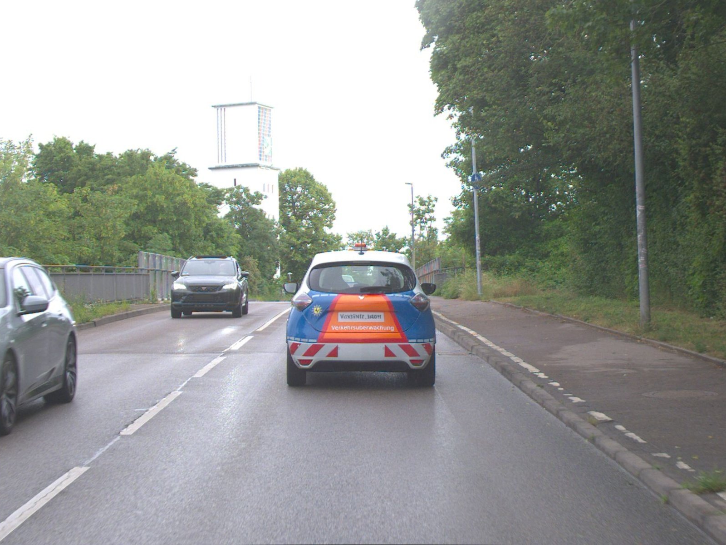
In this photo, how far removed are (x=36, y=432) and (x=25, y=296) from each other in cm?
251

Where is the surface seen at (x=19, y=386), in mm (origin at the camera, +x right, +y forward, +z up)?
(-2943, 13313, -966)

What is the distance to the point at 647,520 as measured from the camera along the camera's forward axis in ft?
29.5

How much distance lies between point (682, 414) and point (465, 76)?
26150 millimetres

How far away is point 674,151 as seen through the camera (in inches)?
1147

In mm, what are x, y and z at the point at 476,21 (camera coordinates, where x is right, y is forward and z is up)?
(2884, 39625, 6356)

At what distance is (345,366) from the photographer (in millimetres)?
16675

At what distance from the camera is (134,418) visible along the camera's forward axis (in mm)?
14277

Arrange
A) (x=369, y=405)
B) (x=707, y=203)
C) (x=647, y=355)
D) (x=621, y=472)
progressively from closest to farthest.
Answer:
(x=621, y=472), (x=369, y=405), (x=647, y=355), (x=707, y=203)

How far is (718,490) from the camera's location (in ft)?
30.4

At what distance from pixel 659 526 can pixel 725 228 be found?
18305 mm

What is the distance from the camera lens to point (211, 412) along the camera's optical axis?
49.0 ft

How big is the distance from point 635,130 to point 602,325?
3867mm

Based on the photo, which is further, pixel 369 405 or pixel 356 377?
pixel 356 377

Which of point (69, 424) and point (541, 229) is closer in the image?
point (69, 424)

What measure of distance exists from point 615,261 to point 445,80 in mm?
6183

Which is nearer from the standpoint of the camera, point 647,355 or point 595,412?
point 595,412

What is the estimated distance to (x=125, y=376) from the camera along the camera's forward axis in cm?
1928

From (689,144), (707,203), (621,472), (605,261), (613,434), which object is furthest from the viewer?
(605,261)

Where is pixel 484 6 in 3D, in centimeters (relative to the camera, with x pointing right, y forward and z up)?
(306, 3920, 666)

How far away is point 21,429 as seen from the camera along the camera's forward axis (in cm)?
1372

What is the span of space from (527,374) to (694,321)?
818 cm

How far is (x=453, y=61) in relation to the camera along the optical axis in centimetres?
3891
